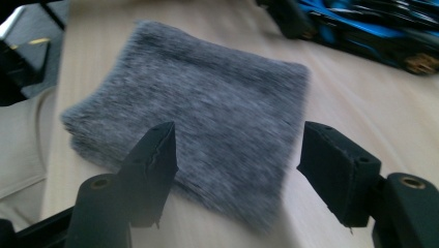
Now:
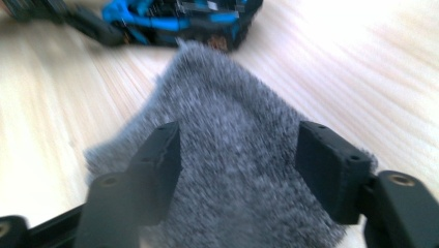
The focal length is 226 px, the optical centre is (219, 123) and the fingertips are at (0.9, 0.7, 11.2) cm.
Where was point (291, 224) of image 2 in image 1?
out of view
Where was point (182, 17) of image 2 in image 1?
[394, 24]
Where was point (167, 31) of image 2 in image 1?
[366, 36]
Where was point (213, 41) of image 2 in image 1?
[417, 61]
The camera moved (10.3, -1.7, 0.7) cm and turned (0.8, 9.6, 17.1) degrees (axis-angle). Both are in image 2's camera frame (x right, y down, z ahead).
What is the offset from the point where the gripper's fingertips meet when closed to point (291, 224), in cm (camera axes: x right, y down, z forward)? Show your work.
Same point in image 1: out of view, so can't triangulate
Depth by eye ≈ 10.6 cm
Right of the camera = (x - centre x) * depth / focal length = (291 - 219) * 10.6 / 226 = 3.4 cm
Down from the camera = (y - centre y) * depth / focal length = (224 - 123) * 10.6 / 226 = 4.7 cm
Offset = (right, down, depth) - fingertips = (3.4, 4.7, 10.6) - (0.9, 0.7, 11.2) = (2.5, 4.0, -0.6) cm
Would closing now pinch that exact spot? no
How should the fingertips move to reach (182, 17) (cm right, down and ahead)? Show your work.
Same point in image 1: (394, 24)
Lens distortion: small
With the camera's turn undone = (394, 24) rotated by (-0.8, -9.6, -17.1) degrees = (308, 0)
Shift in x = 308 - 182 = 126 px
Pixels from centre = 308 - 219 = 89 px
Depth = (focal length * move right - pixels from centre * move ahead) / shift = (226 * 10.3 - 89 * 0.7) / 126 = (2327.8 - 62.3) / 126 = 2265.5 / 126 = 18.0 cm
Right of the camera ≈ -2.9 cm
Down from the camera ≈ -8.6 cm
Offset = (right, down, depth) - fingertips = (-2.9, -8.6, 18.0) - (0.9, 0.7, 11.2) = (-3.8, -9.3, 6.8) cm
Would closing now pinch that exact spot? no
